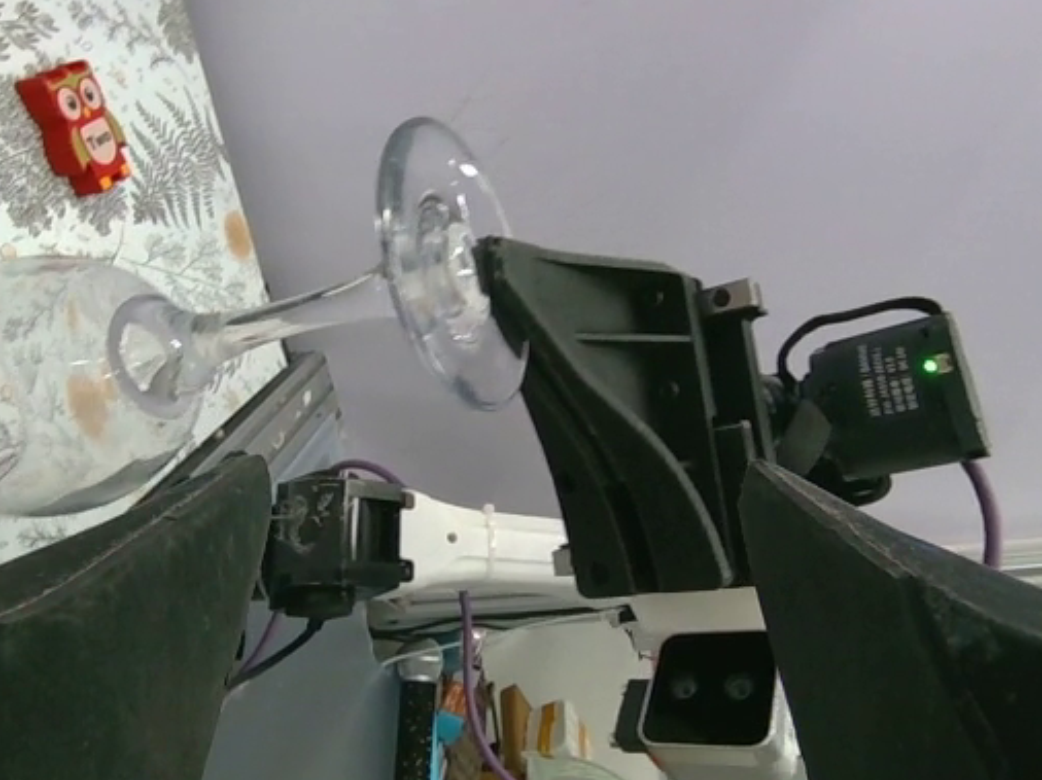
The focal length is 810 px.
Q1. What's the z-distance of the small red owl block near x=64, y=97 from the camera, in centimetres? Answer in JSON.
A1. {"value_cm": 45.1}

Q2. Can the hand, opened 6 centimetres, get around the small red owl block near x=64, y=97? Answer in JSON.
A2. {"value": true}

